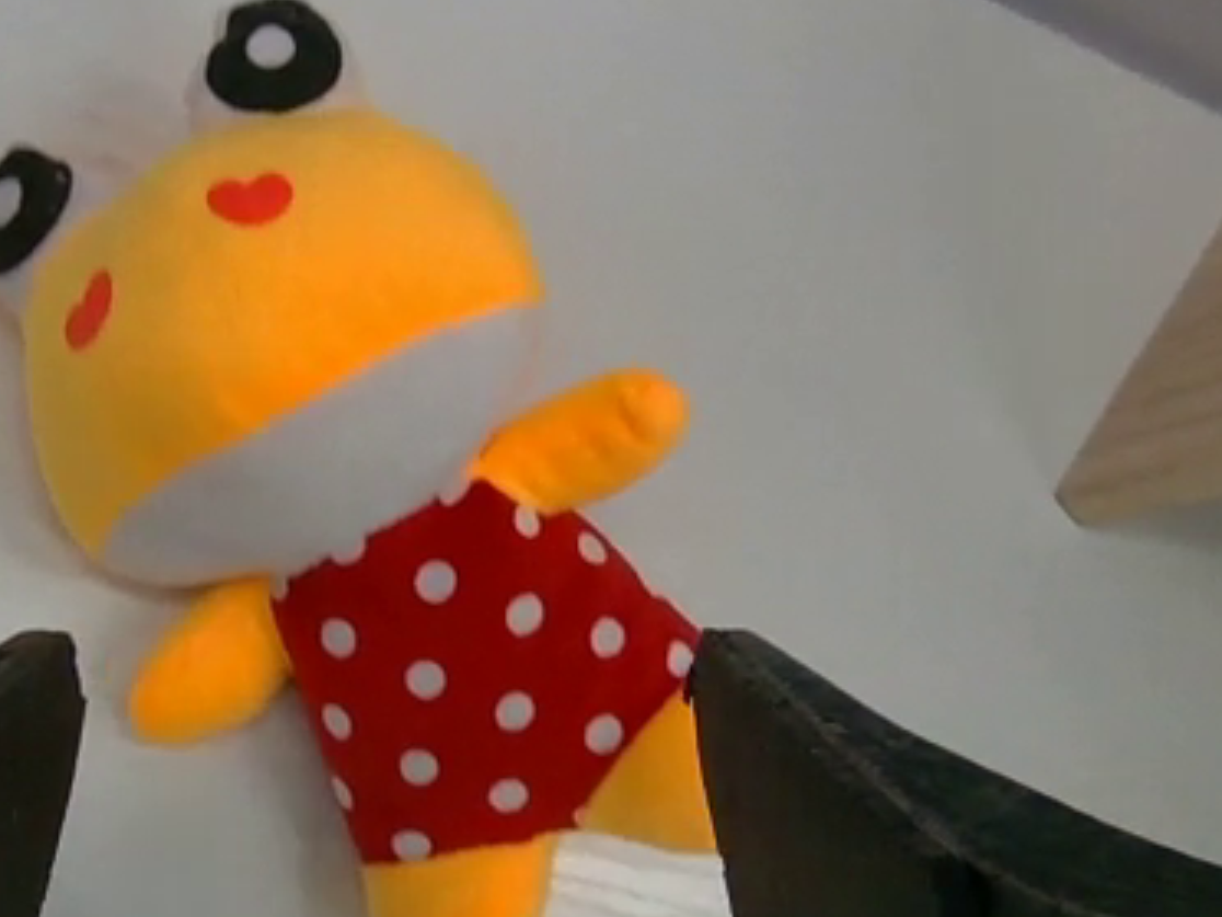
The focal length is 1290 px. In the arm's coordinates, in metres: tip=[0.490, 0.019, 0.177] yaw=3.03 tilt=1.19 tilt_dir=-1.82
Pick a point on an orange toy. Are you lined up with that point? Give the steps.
Orange toy: pixel (313, 412)
Spot straight below the gripper: (188, 766)
Error right in the image: about 0.008 m
Error up in the image: about 0.057 m
Image right, in the arm's axes = (cos(yaw), sin(yaw)) = (cos(3.03), sin(3.03)) = (-0.994, 0.111)
Image up, in the arm's axes = (-sin(yaw), cos(yaw)) = (-0.111, -0.994)
Move = error right * image right + error up * image up = 0.008 * (-0.994, 0.111) + 0.057 * (-0.111, -0.994) = (-0.014, -0.056) m
Goal = tip + move = (0.490, 0.019) + (-0.014, -0.056) = (0.476, -0.037) m
Distance to move = sqrt((-0.014)^2 + (-0.056)^2) = 0.058 m
Lined up (within 0.02 m)? 0.058 >= 0.02, so no
